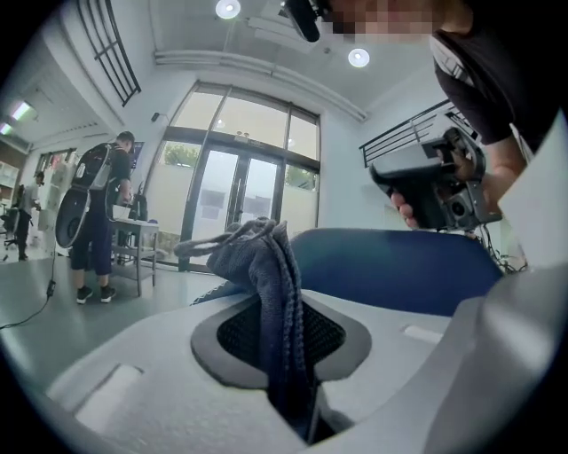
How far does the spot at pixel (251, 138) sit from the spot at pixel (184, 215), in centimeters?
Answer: My estimate is 200.0 cm.
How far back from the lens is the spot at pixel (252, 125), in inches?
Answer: The spot at pixel (252, 125) sits about 101.8 in away.
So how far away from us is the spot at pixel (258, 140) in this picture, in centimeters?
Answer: About 260.5 cm.
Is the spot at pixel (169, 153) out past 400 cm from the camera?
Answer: No
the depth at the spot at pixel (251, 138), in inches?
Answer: Estimated at 97.2 in.
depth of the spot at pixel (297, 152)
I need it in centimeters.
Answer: It's 293.7 cm away.
